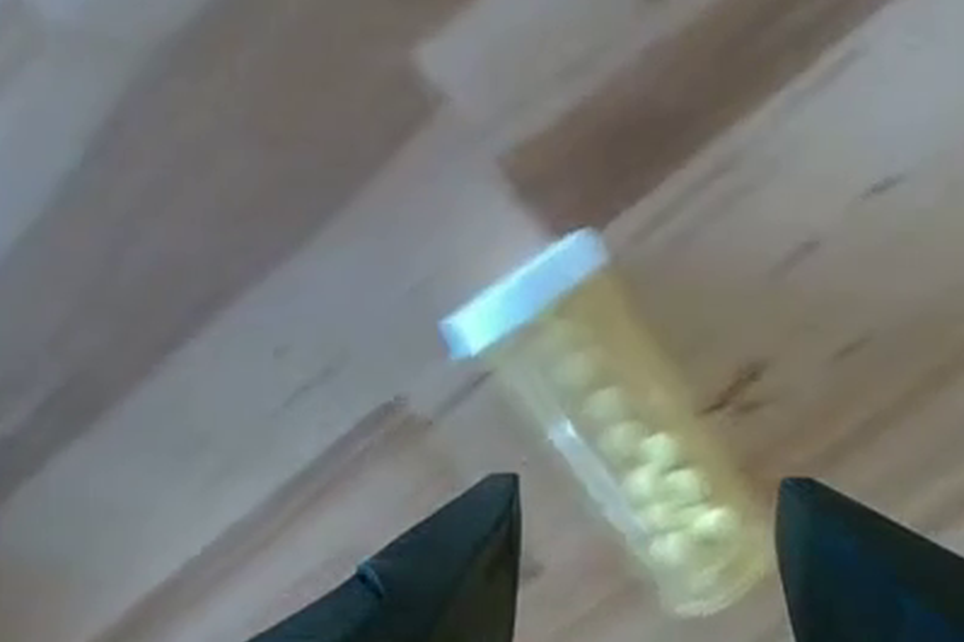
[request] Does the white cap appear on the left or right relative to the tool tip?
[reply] left
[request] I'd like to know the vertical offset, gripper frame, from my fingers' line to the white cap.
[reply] up by 2.0 cm
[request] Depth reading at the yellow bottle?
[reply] 14.7 cm
